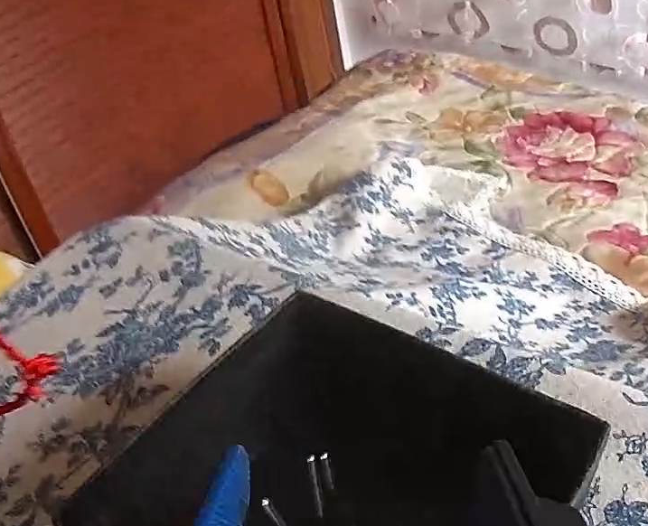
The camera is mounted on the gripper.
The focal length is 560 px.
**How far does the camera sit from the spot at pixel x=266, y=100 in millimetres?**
1266 mm.

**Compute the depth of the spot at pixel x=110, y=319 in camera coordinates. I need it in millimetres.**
328 mm.

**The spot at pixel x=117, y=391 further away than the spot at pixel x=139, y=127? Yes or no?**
No.

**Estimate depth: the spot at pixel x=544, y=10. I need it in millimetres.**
1686 mm.

